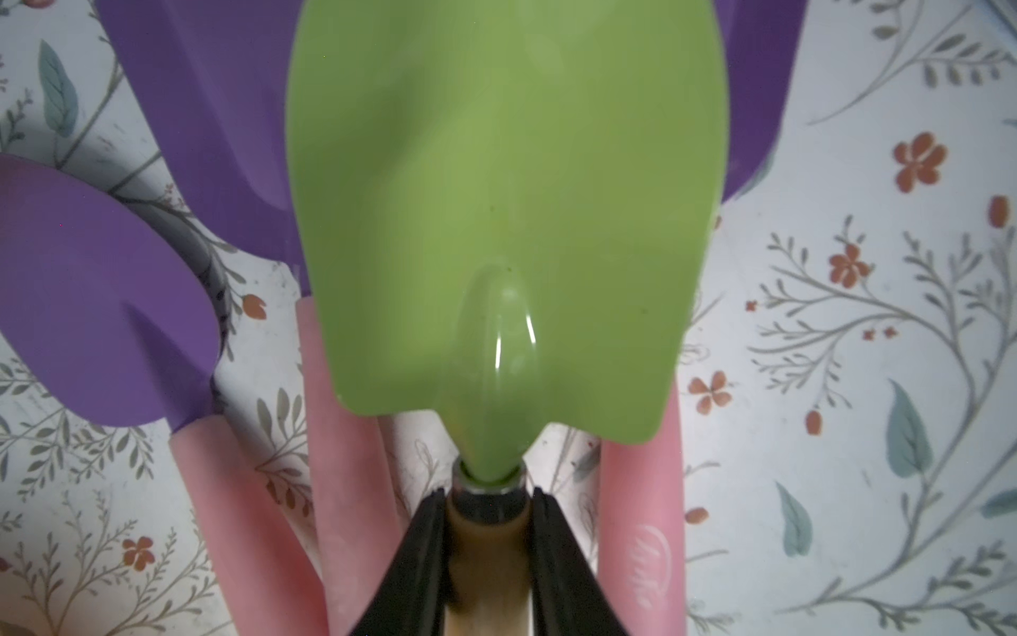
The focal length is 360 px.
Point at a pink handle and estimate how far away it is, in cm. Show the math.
Position in the image: (641, 562)
Opposite edges: (599, 510), (683, 508)
Span in pixels = sqrt((683 - 599)^2 + (510 - 508)^2) = 84 px
Physical span: about 2.4 cm
Depth = focal length * physical span / span in pixels = 360 * 2.4 / 84 = 10.3 cm
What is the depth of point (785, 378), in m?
0.12
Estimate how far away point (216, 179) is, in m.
0.12
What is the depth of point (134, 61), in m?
0.11
